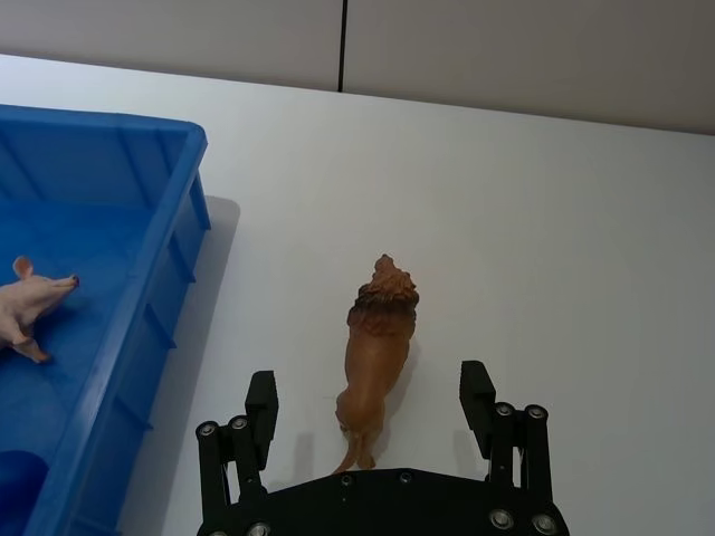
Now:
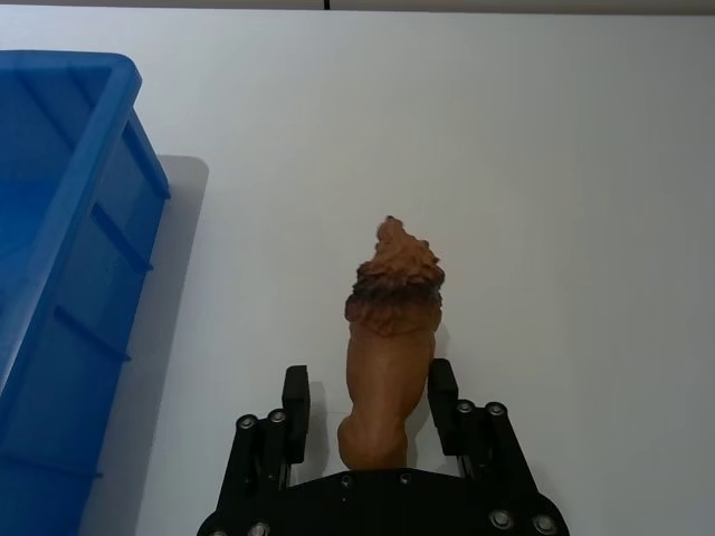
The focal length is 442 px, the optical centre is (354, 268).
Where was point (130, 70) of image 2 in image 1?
[201, 136]
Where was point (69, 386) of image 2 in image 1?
[144, 358]
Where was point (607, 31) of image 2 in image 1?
[558, 130]
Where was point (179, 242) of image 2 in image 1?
[216, 264]
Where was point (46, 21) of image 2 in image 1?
[114, 82]
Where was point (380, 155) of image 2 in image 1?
[376, 210]
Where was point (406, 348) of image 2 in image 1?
[389, 345]
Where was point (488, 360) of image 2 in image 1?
[449, 369]
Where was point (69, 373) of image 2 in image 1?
[145, 348]
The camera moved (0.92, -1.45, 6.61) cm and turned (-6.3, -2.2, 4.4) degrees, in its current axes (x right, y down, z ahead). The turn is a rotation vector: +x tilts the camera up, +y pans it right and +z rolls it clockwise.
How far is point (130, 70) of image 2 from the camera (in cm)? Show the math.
Same point in image 1: (201, 136)
Lens distortion: small
Without the rotation = (201, 136) rotated by (6.3, 2.2, -4.4) degrees = (203, 95)
Parallax in x = 203 - 130 = 73 px
Pixels from centre = 203 - 354 = -151 px
Depth = (focal length × move right - pixels from centre × move ahead) / parallax = (442 × 0.92 - (-151) × 6.61) / 73 = (406.64 - (-998.11)) / 73 = 1404.75 / 73 = 19.2 cm
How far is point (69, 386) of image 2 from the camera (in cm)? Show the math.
Same point in image 1: (144, 358)
Lens distortion: small
Without the rotation = (144, 358) rotated by (6.3, 2.2, -4.4) degrees = (173, 322)
Parallax in x = 173 - 69 = 104 px
Pixels from centre = 173 - 354 = -181 px
Depth = (focal length × move right - pixels from centre × move ahead) / parallax = (442 × 0.92 - (-181) × 6.61) / 104 = (406.64 - (-1196.41)) / 104 = 1603.05 / 104 = 15.4 cm
